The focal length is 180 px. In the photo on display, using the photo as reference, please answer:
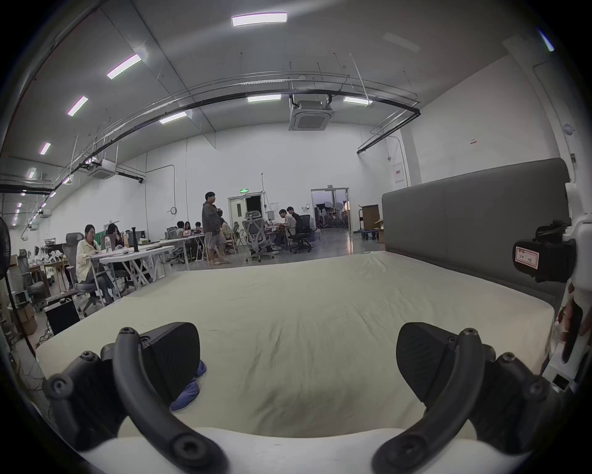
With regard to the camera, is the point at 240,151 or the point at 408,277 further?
the point at 240,151

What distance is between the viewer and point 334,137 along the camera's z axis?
6987 millimetres

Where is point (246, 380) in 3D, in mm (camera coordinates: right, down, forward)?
(-113, 324, 300)

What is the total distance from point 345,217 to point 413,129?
5.20 m

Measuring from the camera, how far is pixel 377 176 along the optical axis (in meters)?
7.36

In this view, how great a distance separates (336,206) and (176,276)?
707.3cm

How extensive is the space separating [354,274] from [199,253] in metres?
4.86

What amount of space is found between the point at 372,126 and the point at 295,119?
5690 mm

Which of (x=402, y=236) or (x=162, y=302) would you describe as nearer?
(x=162, y=302)

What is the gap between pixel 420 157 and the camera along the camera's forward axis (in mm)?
5748

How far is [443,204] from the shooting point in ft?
2.44

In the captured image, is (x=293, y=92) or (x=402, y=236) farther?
(x=293, y=92)

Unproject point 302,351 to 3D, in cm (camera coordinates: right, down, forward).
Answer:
(1.7, 30.1, 40.4)

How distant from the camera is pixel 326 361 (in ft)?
1.16

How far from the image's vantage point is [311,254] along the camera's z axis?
164.87 inches

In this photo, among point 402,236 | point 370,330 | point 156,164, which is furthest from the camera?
point 156,164

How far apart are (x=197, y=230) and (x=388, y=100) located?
660.7 cm

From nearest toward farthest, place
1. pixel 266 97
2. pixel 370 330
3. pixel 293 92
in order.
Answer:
pixel 370 330 < pixel 293 92 < pixel 266 97

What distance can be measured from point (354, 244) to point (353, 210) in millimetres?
2963

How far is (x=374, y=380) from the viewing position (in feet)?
0.87

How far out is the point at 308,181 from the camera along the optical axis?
707.3 centimetres

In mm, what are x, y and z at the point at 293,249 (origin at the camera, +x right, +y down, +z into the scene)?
(-86, 342, 5024)

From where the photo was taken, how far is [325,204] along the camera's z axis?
7.44m
